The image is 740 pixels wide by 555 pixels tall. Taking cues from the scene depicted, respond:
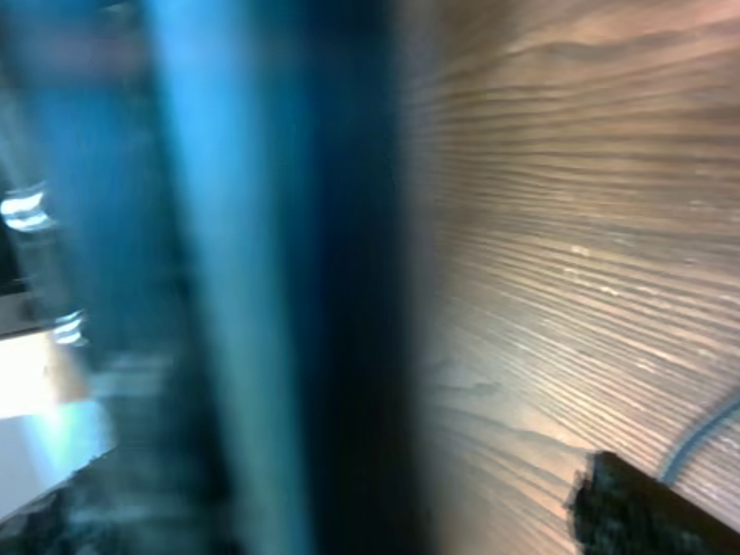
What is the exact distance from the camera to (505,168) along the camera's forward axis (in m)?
0.24

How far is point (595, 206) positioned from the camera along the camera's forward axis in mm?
191

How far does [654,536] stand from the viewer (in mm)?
70

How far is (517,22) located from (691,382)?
154mm

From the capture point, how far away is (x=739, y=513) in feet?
0.51

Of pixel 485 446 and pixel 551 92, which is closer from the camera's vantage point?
pixel 551 92

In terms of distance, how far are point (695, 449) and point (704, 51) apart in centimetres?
12.0

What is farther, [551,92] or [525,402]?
[525,402]

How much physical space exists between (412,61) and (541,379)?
0.19m

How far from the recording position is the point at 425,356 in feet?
1.12

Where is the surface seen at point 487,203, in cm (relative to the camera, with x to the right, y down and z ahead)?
(5.7, -3.6, 25.4)

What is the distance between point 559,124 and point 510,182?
0.04 metres

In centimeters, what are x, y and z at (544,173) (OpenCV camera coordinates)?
(7.1, -4.2, 21.4)

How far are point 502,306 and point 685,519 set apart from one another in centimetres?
19.2

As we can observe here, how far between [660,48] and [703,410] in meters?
0.11

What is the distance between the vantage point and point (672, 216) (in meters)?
0.16

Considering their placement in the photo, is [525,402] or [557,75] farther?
[525,402]

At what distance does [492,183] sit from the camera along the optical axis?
249 mm

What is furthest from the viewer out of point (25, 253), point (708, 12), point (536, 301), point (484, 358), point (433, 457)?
point (433, 457)

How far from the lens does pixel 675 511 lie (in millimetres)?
67

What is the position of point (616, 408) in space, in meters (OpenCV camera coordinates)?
(0.091, 0.049, 0.194)

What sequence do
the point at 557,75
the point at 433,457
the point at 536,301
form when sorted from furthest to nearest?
1. the point at 433,457
2. the point at 536,301
3. the point at 557,75

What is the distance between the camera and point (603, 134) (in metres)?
0.18
